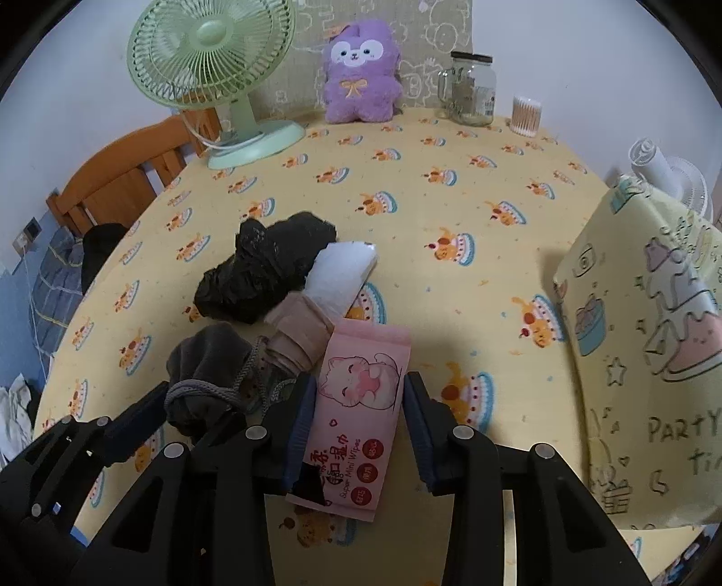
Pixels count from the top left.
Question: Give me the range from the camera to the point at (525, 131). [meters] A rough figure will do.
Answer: ~0.36 meters

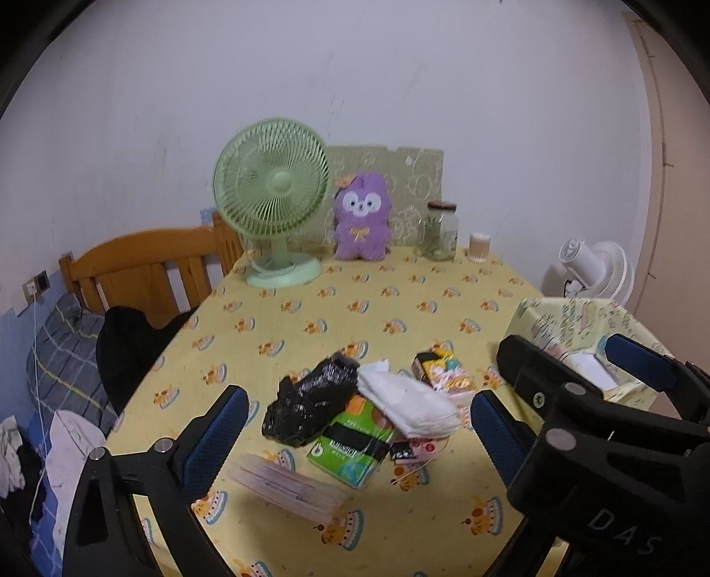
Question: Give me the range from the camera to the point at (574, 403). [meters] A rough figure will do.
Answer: ~0.05 meters

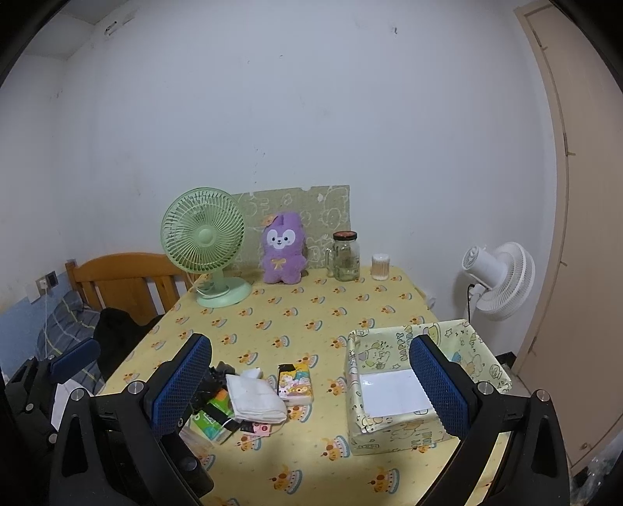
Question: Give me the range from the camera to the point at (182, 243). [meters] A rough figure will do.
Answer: ~0.51 meters

